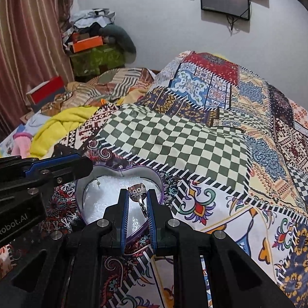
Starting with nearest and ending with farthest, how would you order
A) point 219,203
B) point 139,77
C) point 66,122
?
point 219,203 < point 66,122 < point 139,77

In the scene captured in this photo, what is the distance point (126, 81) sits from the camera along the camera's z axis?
0.85 meters

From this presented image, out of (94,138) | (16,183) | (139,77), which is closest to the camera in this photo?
(16,183)

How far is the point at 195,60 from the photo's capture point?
50.4 cm

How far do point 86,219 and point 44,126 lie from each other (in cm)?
36.0

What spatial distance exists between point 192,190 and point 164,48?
4.871 feet

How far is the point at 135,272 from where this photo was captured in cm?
12.1

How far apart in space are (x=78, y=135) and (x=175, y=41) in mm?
1362

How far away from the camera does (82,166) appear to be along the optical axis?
4.78 inches

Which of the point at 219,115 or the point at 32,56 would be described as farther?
the point at 32,56

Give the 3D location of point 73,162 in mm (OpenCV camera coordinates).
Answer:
(-67, 7, 112)

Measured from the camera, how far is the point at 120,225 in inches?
2.99

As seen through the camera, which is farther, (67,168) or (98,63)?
(98,63)

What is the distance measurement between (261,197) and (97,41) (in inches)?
59.37

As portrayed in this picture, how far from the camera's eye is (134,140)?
237 mm

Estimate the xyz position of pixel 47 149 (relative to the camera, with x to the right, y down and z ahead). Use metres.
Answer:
(-0.270, -0.013, 0.316)

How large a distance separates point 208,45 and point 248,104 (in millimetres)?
974

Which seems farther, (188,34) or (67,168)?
(188,34)

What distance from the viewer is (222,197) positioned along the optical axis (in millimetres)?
159

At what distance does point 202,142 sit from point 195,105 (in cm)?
25.4

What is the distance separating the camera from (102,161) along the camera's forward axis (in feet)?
0.69

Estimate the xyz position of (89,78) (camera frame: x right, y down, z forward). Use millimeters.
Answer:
(-643, -800, 1326)

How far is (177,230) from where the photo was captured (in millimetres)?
72
